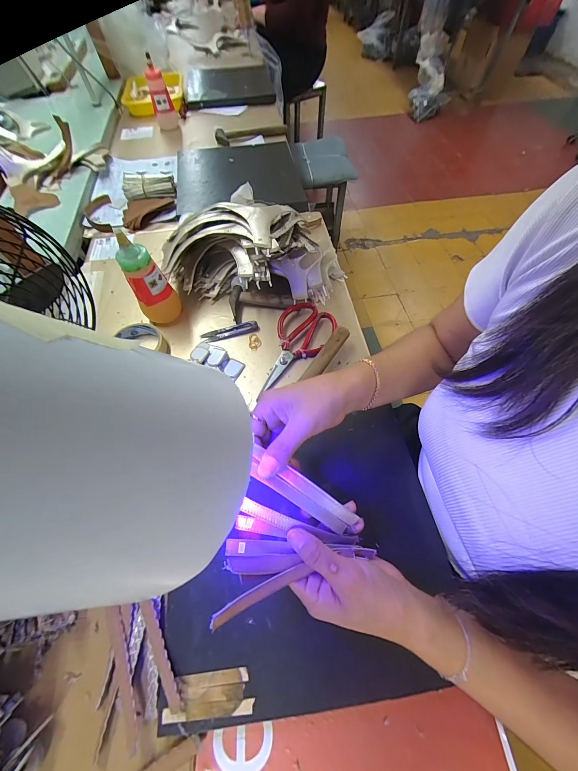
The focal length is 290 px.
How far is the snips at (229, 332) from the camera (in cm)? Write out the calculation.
Edges: (201, 339), (258, 325)
Actual size ≈ 10.3 cm
Size in pixels = sqrt((258 - 201)^2 + (339 - 325)^2) = 59 px
Depth = focal length * actual size / size in pixels = 290 * 10.3 / 59 = 50.6 cm
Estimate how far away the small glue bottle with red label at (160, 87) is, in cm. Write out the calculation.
Edges: (145, 53), (175, 129)
Actual size ≈ 23.8 cm
Size in pixels = sqrt((175 - 145)^2 + (129 - 53)^2) = 82 px
Depth = focal length * actual size / size in pixels = 290 * 23.8 / 82 = 84.2 cm
